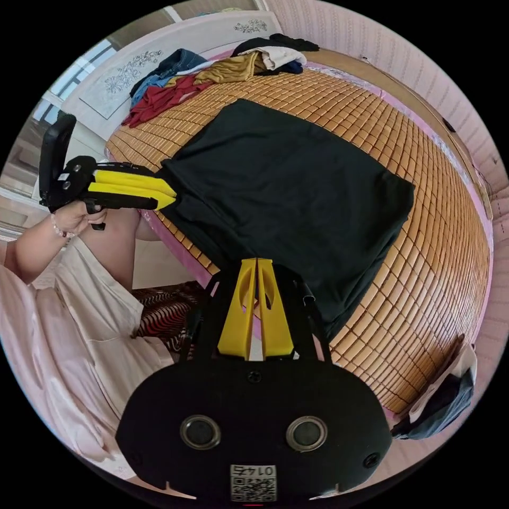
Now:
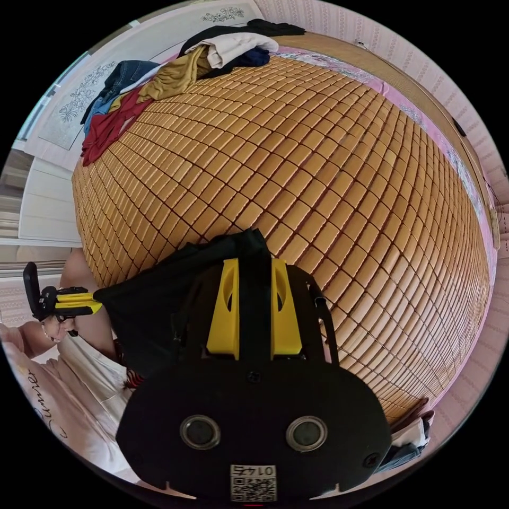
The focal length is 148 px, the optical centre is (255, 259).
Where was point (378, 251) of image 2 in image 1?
[391, 166]
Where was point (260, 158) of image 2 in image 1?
[316, 117]
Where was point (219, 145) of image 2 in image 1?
[288, 108]
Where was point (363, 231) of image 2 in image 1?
[380, 155]
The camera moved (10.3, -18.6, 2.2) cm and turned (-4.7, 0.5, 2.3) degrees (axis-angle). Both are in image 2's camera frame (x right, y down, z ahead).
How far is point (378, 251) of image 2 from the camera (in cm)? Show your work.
Match in image 1: (391, 166)
Lens distortion: too large to triangulate
Depth by eye ~ 13.4 cm
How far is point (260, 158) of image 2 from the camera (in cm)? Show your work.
Match in image 1: (316, 117)
Lens distortion: too large to triangulate
Depth by eye ~ 15.7 cm
